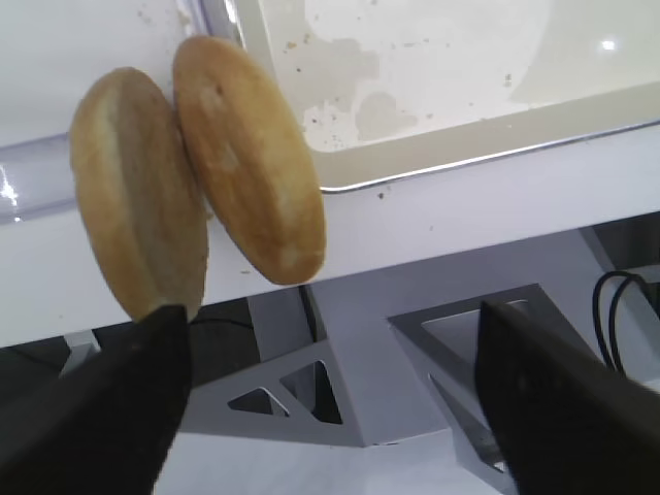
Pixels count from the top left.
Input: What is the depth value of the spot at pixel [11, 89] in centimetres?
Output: 21.2 centimetres
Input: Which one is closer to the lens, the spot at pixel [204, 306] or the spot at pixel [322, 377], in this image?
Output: The spot at pixel [204, 306]
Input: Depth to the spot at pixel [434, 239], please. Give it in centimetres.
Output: 26.8 centimetres
